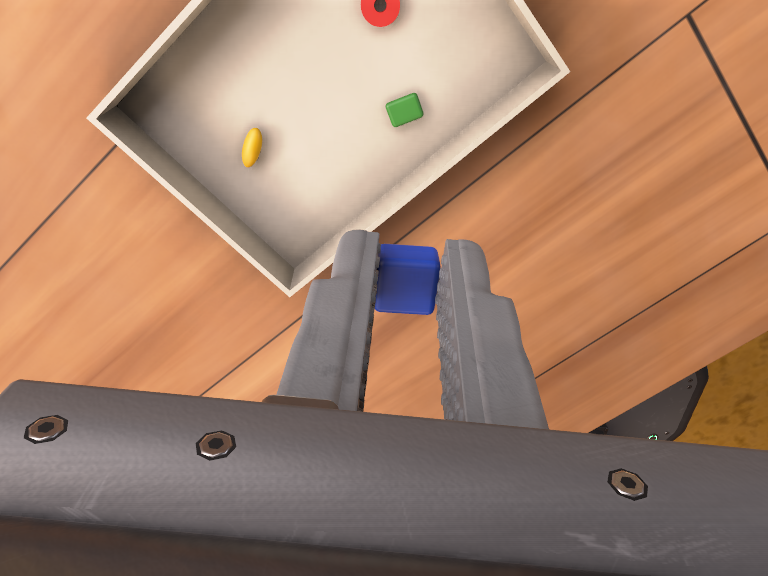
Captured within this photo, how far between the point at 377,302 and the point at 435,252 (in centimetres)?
2.2

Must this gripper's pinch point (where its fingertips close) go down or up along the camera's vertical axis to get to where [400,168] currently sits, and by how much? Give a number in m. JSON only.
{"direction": "up", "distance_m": 0.058}

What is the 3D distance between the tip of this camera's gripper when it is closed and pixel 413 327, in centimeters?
20.4

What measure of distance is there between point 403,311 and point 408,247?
0.02m

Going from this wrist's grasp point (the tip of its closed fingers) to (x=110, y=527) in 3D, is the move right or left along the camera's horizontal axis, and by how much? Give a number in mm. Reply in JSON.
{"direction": "left", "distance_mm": 36}

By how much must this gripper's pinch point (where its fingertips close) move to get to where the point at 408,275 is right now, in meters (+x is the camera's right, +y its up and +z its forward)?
(0.000, -0.003, -0.001)

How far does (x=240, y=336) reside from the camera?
365mm

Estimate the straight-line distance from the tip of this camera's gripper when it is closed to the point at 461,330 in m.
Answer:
0.05

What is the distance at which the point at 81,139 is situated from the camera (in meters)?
0.30

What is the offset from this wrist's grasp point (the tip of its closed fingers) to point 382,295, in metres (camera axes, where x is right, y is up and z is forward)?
(-0.008, -0.008, 0.002)

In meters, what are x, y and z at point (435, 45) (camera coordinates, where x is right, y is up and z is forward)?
(0.025, 0.116, 0.277)

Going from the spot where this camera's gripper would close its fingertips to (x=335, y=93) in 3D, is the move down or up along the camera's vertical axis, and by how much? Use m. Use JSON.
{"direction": "up", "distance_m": 0.091}

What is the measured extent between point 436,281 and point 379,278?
0.02 m

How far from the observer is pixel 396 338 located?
14.52 inches

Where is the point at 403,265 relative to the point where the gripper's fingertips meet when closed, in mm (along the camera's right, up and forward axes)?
(-2, 0, -3)

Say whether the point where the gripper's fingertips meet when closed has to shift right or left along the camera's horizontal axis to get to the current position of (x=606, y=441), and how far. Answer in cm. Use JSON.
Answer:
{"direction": "right", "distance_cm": 2.2}

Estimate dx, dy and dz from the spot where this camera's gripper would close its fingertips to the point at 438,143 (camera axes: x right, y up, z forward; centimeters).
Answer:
(2.1, 6.9, 13.8)

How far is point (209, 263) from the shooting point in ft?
1.11

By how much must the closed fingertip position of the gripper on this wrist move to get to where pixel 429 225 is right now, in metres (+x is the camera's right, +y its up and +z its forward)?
(0.019, 0.029, 0.165)

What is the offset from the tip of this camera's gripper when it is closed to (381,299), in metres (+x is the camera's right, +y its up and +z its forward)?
(-0.008, -0.009, 0.003)
